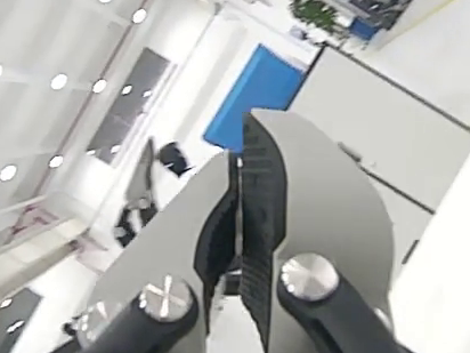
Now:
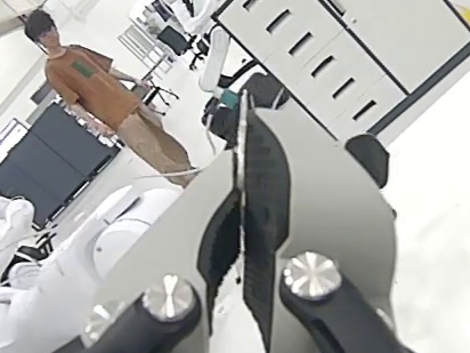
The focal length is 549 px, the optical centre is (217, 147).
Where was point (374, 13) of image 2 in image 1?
[390, 152]
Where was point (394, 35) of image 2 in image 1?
[426, 171]
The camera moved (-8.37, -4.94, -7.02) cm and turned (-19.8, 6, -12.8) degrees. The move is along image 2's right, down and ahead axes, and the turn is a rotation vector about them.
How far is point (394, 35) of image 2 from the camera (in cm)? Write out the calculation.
In image 1: (426, 171)
Lens distortion: small
Without the rotation = (426, 171) rotated by (19.8, -6, 12.8) degrees = (379, 21)
Disparity in x = 379 − 394 = -15 px
Pixels from centre = 379 − 217 = 162 px
Depth = (focal length × move right − pixels from centre × move ahead) / disparity = (549 × (-8.37) − 162 × (-7.02)) / (-15) = (-4595.13 − (-1137.24)) / (-15) = -3457.89 / (-15) = 230.5 cm
